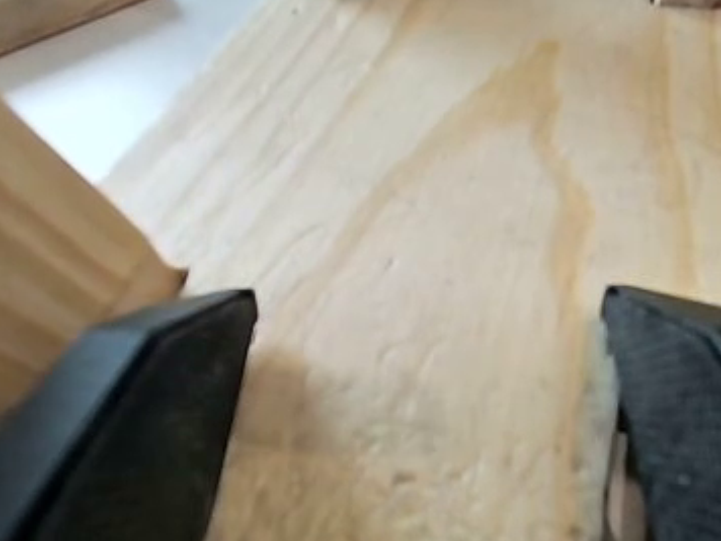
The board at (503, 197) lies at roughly 118mm from the camera.
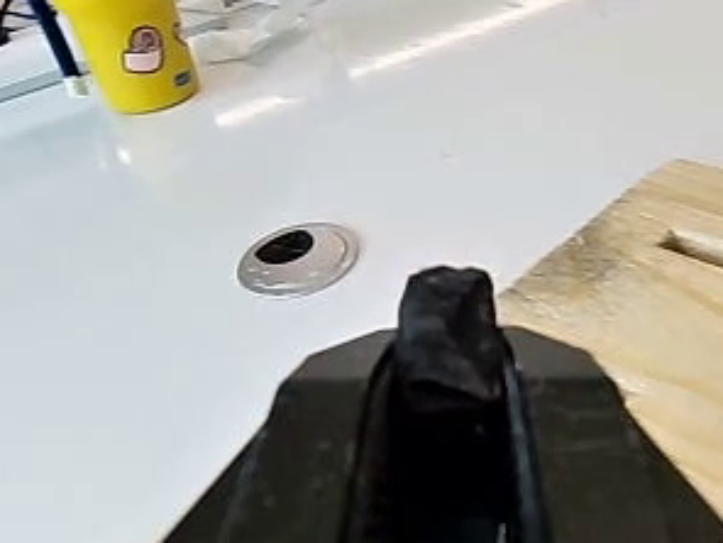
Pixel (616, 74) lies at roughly 393mm from the camera.
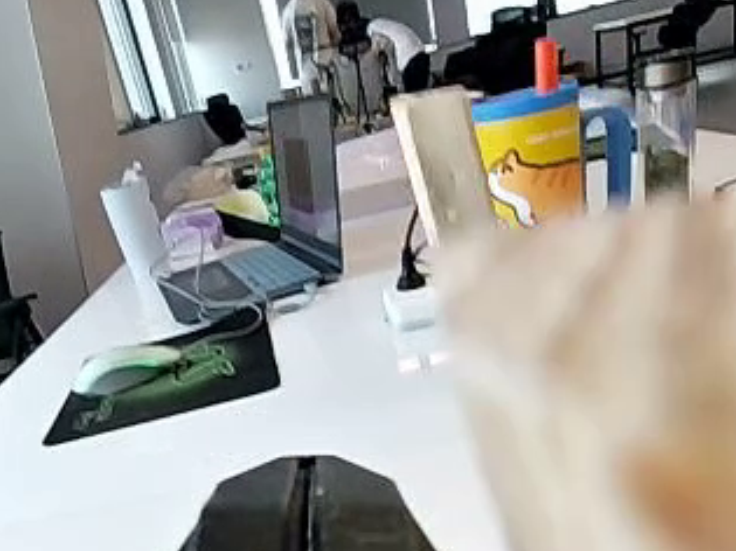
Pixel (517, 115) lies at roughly 580mm from the camera.
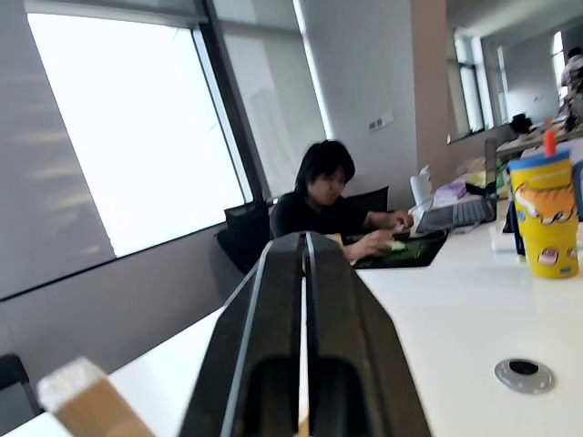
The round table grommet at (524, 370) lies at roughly 308mm from the camera.
